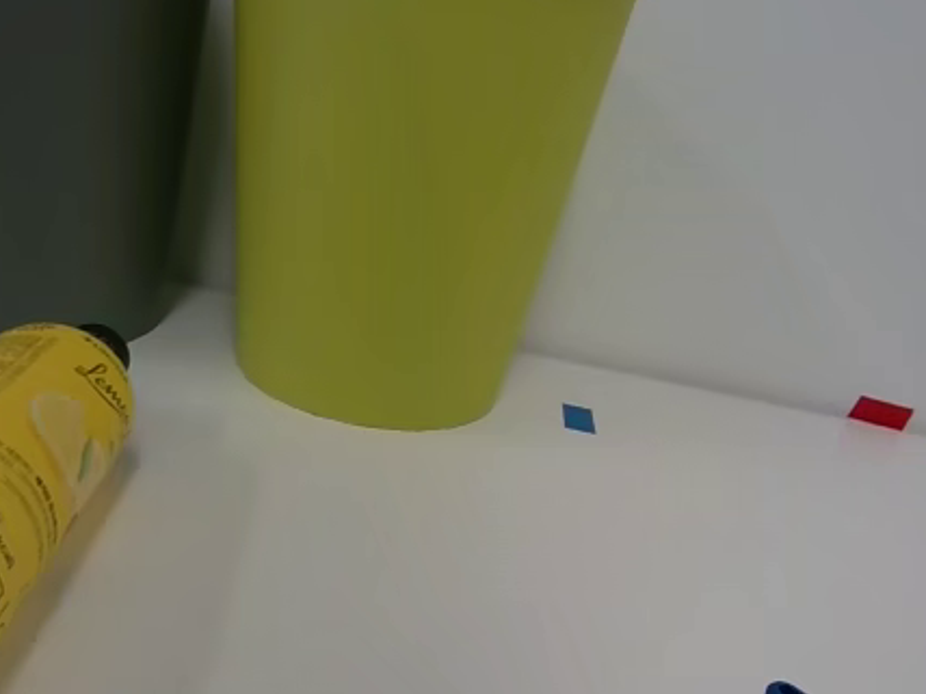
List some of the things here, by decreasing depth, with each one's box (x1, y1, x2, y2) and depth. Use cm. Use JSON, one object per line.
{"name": "red square", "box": [848, 396, 913, 430], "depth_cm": 62.7}
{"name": "blue square", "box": [563, 404, 595, 435], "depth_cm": 51.6}

